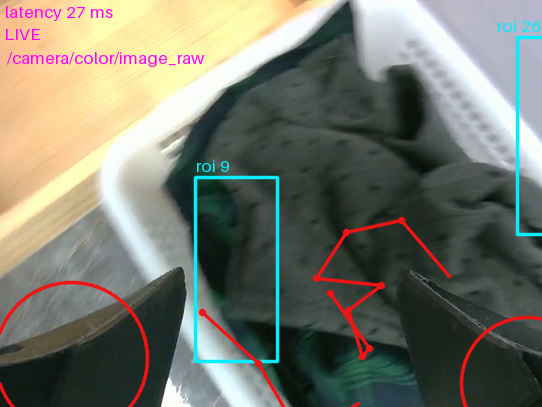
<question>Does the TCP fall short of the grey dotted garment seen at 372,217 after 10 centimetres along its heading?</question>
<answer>no</answer>
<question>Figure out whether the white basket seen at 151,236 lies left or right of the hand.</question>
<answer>Left for the white basket seen at 151,236.</answer>
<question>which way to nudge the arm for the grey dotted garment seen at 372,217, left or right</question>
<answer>Right, judging by the image.</answer>
